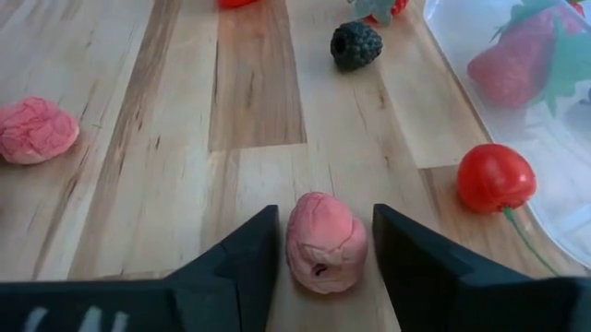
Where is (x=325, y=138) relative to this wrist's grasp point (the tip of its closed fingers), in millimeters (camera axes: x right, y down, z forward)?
(1, -32, 26)

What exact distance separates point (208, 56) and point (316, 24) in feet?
0.227

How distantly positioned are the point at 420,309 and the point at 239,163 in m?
0.086

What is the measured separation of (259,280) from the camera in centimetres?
7.6

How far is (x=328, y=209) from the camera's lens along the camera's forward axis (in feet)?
0.289

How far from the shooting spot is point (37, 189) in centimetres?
12.0

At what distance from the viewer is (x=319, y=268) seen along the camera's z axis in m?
0.085

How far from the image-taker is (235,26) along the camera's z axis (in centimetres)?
18.3

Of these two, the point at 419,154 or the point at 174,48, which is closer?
the point at 419,154

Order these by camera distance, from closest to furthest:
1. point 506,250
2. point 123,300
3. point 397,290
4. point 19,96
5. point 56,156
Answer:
point 123,300 → point 397,290 → point 506,250 → point 56,156 → point 19,96

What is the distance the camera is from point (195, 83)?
0.155 m

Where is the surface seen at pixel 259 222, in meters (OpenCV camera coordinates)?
(-0.012, 0.016, 0.089)

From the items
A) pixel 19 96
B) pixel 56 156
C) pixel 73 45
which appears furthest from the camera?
pixel 73 45

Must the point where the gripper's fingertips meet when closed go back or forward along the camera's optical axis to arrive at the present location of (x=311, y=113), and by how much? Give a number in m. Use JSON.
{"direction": "forward", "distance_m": 0.034}

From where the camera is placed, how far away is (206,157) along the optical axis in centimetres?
12.9

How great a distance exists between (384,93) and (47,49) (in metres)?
0.191

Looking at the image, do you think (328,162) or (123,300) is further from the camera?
(328,162)

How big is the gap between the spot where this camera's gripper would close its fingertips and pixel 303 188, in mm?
18

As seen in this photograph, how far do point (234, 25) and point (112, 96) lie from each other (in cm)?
8.2

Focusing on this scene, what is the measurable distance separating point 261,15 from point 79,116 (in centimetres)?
11.9

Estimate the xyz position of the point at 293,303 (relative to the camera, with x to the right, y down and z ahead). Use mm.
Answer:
(-2, 44, 97)

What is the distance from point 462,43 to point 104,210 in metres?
0.202

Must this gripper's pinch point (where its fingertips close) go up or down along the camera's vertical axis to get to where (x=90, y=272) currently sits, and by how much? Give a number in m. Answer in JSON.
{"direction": "down", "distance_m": 0.018}

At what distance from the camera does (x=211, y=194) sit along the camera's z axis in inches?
4.71

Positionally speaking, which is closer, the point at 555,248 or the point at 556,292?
the point at 556,292

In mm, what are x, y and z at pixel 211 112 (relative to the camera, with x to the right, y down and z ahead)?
(-42, -27, 144)

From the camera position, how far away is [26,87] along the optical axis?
153 millimetres
